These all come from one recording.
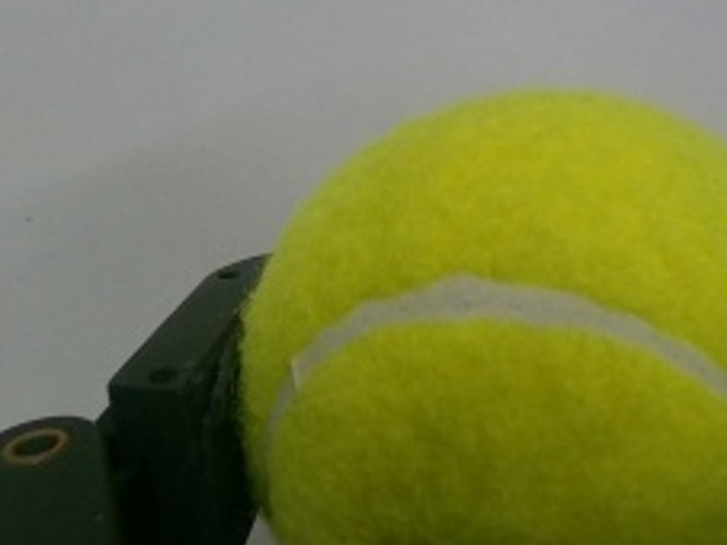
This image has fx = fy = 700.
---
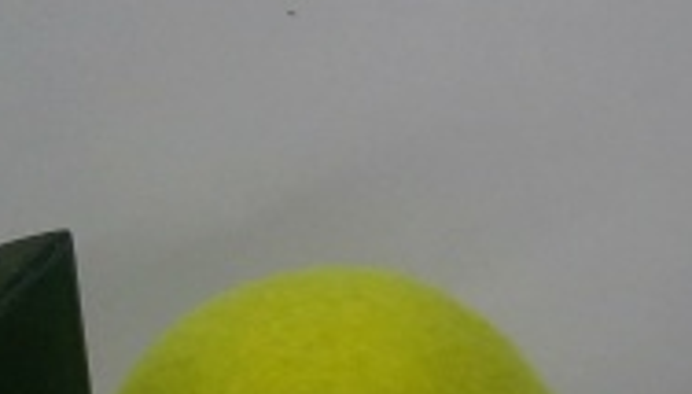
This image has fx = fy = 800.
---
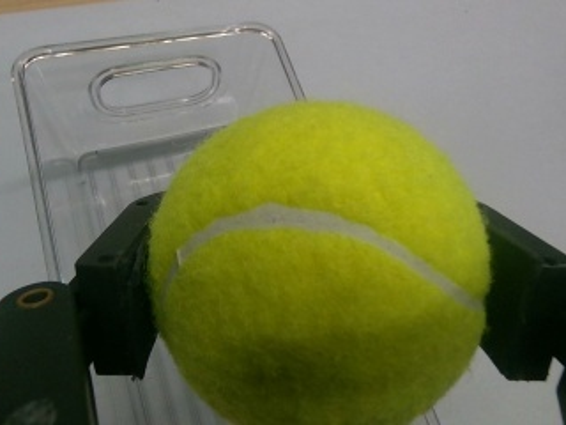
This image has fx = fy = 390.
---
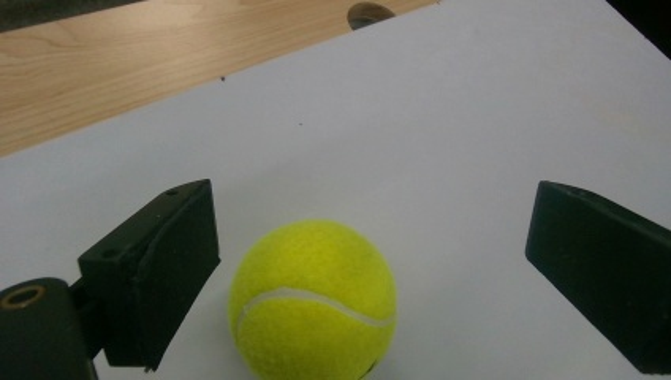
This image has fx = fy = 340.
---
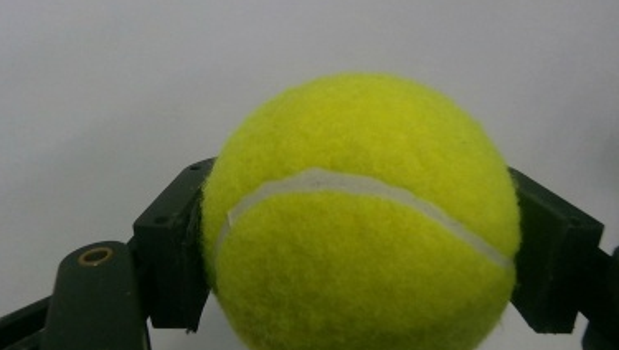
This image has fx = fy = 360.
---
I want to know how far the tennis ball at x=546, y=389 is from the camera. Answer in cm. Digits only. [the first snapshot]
4.6
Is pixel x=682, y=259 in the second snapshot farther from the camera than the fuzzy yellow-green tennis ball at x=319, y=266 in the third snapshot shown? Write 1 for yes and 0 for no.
1
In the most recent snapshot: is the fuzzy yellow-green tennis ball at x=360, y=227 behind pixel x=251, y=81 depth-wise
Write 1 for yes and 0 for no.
0
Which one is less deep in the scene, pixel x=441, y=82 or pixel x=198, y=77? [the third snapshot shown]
pixel x=198, y=77
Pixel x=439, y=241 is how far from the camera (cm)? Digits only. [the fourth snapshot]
20.2
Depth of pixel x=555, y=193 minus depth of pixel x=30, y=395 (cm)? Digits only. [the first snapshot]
-8.7
